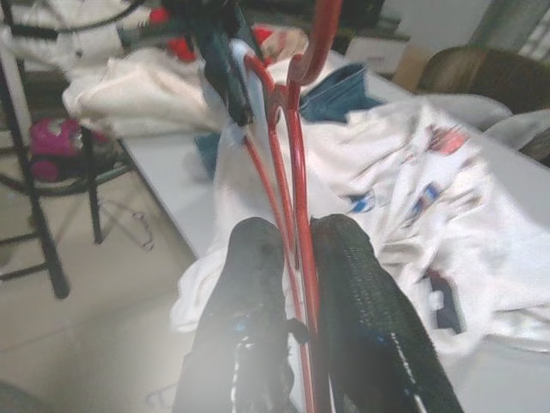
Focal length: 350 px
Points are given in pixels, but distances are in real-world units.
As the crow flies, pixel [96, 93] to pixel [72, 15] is 17 centimeters.
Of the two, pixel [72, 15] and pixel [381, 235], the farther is pixel [72, 15].
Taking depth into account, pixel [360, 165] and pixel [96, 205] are 104 centimeters apart.
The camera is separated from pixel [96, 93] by 46 centimeters.
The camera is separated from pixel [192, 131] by 49 centimeters.
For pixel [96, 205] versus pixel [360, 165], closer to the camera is pixel [360, 165].
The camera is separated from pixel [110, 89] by 47 centimeters.
